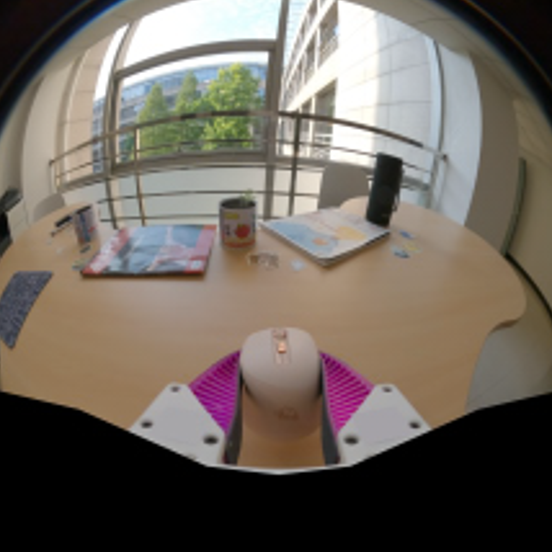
(1) Estimate the distance between the camera and the spot at (274, 395). Measure in centimeters. No need to be exact.
Solution: roughly 11 centimeters
(2) The spot at (295, 349): more than 30 centimeters from the lens or not?
Solution: no
(3) is the spot at (127, 416) more distant from the lens than the spot at (321, 171)
Solution: no
(4) Can you see whether the spot at (210, 359) or the spot at (290, 78) is farther from the camera?
Solution: the spot at (290, 78)
